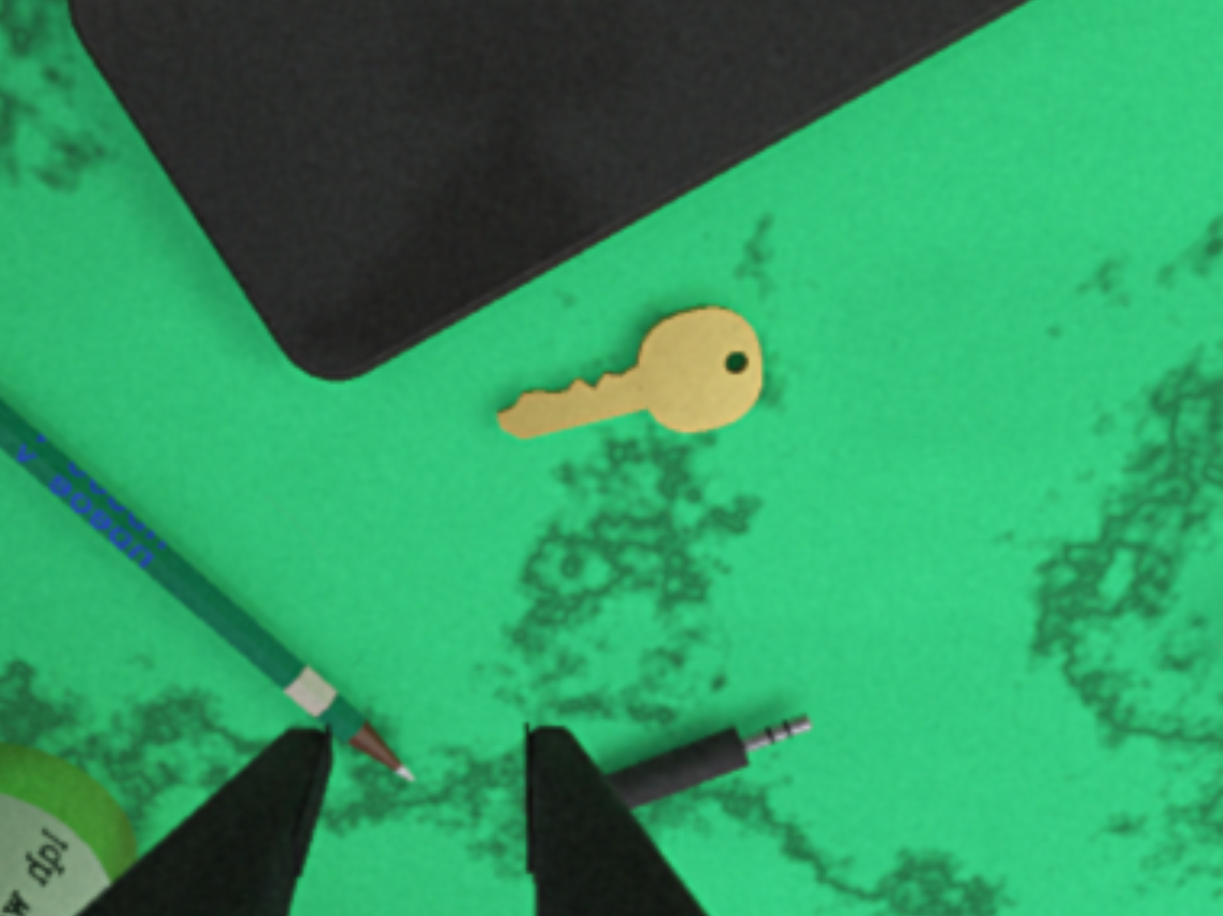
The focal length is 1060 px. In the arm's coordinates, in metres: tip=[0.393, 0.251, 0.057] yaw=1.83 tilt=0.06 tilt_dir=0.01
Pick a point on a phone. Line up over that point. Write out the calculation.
Phone: pixel (553, 24)
Spot straight below the gripper: (459, 524)
Error right in the picture ~ 0.015 m
Error up in the picture ~ 0.080 m
Picture right, in the arm's axes = (cos(yaw), sin(yaw)) = (cos(1.83), sin(1.83)) = (-0.256, 0.967)
Picture up, in the arm's axes = (-sin(yaw), cos(yaw)) = (-0.967, -0.256)
Move = error right * picture right + error up * picture up = 0.015 * (-0.256, 0.967) + 0.080 * (-0.967, -0.256) = (-0.081, -0.006) m
New position = tip + move = (0.393, 0.251) + (-0.081, -0.006) = (0.312, 0.245) m
Distance to move = sqrt((-0.081)**2 + (-0.006)**2) = 0.081 m
Lined up to begin with (within 0.02 m)? 0.081 >= 0.02, so no
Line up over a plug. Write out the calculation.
Plug: pixel (698, 762)
Spot straight below the gripper: (459, 524)
Error right in the picture ~ 0.046 m
Error up in the picture ~ -0.046 m
Picture right, in the arm's axes = (cos(yaw), sin(yaw)) = (cos(1.83), sin(1.83)) = (-0.256, 0.967)
Picture up, in the arm's axes = (-sin(yaw), cos(yaw)) = (-0.967, -0.256)
Move = error right * picture right + error up * picture up = 0.046 * (-0.256, 0.967) + (-0.046) * (-0.967, -0.256) = (0.033, 0.056) m
New position = tip + move = (0.393, 0.251) + (0.033, 0.056) = (0.426, 0.307) m
Distance to move = sqrt(0.033**2 + 0.056**2) = 0.065 m
Lined up to begin with (within 0.02 m)? 0.065 >= 0.02, so no
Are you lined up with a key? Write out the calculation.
Key: pixel (659, 378)
Spot straight below the gripper: (459, 524)
Error right in the picture ~ 0.034 m
Error up in the picture ~ 0.028 m
Picture right, in the arm's axes = (cos(yaw), sin(yaw)) = (cos(1.83), sin(1.83)) = (-0.256, 0.967)
Picture up, in the arm's axes = (-sin(yaw), cos(yaw)) = (-0.967, -0.256)
Move = error right * picture right + error up * picture up = 0.034 * (-0.256, 0.967) + 0.028 * (-0.967, -0.256) = (-0.036, 0.026) m
New position = tip + move = (0.393, 0.251) + (-0.036, 0.026) = (0.357, 0.277) m
Distance to move = sqrt((-0.036)**2 + 0.026**2) = 0.044 m
Lined up (within 0.02 m)? 0.044 >= 0.02, so no
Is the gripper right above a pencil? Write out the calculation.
Pencil: pixel (140, 543)
Spot straight below the gripper: (459, 524)
Error right in the picture ~ -0.056 m
Error up in the picture ~ -0.001 m
Picture right, in the arm's axes = (cos(yaw), sin(yaw)) = (cos(1.83), sin(1.83)) = (-0.256, 0.967)
Picture up, in the arm's axes = (-sin(yaw), cos(yaw)) = (-0.967, -0.256)
Move = error right * picture right + error up * picture up = -0.056 * (-0.256, 0.967) + (-0.001) * (-0.967, -0.256) = (0.015, -0.054) m
New position = tip + move = (0.393, 0.251) + (0.015, -0.054) = (0.408, 0.197) m
Distance to move = sqrt(0.015**2 + (-0.054)**2) = 0.056 m
Lined up (within 0.02 m)? 0.056 >= 0.02, so no
